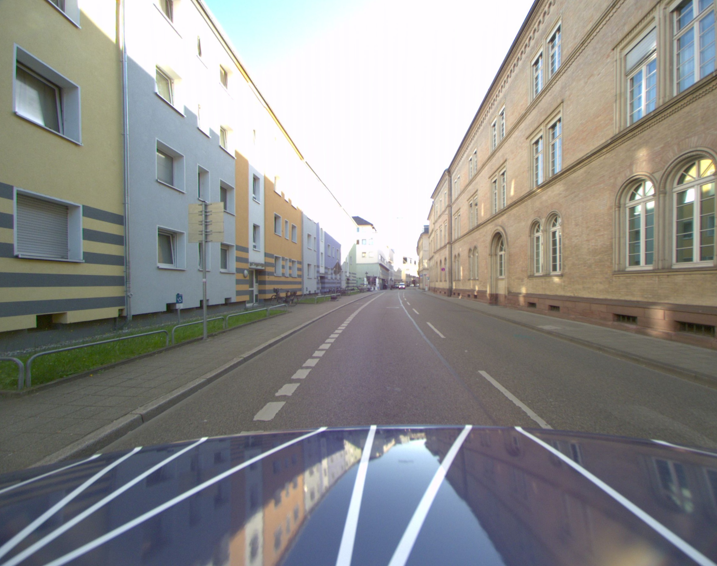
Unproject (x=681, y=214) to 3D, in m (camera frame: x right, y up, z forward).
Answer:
(8.22, 1.75, 6.69)

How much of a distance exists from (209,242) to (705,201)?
11.9 metres

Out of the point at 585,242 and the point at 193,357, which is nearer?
the point at 193,357

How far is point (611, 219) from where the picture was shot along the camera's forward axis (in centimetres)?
845

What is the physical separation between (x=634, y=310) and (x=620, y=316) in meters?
0.57

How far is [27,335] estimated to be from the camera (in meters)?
6.01

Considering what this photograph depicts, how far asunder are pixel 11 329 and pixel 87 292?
5.16ft

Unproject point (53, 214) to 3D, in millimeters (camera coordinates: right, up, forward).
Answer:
(-6883, 1543, 6806)

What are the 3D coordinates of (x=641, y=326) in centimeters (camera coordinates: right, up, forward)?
(777, -118, 726)

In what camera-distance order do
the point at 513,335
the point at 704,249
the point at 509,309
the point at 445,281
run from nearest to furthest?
the point at 704,249
the point at 513,335
the point at 509,309
the point at 445,281

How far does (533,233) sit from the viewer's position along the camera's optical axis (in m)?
13.4

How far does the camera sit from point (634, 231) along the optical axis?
807cm

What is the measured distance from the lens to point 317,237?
2878cm

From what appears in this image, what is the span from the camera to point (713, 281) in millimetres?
5667

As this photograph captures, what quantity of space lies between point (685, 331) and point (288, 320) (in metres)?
12.3

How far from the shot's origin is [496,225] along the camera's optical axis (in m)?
17.8

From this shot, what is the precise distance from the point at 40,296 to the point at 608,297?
1483cm

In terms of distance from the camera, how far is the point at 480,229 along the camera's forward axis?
829 inches

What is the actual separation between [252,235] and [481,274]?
16143 millimetres

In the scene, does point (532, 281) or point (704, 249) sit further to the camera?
point (532, 281)

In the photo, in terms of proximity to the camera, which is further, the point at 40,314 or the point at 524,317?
the point at 524,317

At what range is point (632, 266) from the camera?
798cm

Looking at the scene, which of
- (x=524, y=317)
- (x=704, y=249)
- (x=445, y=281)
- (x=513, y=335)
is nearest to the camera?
(x=704, y=249)
